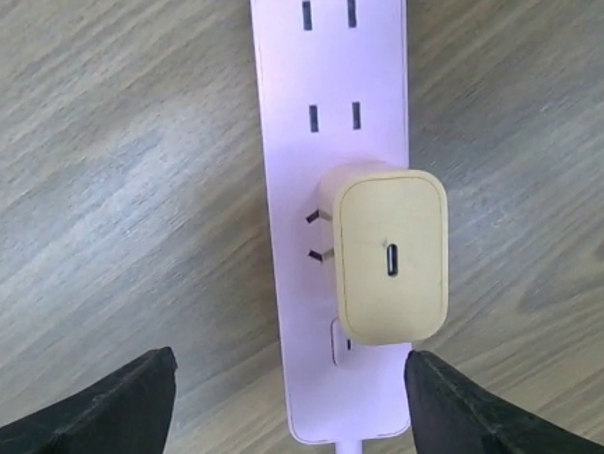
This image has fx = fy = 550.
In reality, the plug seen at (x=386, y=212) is 3 cm wide.
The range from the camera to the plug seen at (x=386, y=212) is 13 cm.
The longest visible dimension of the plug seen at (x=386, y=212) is 4 cm.
